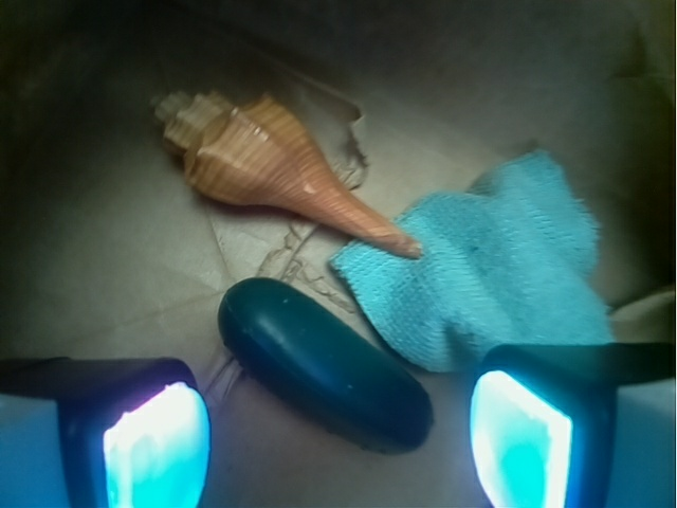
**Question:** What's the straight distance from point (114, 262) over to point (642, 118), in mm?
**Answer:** Somewhere around 172 mm.

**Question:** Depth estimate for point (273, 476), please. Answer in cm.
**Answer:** 10.4 cm.

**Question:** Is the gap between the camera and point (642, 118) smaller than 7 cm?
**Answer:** no

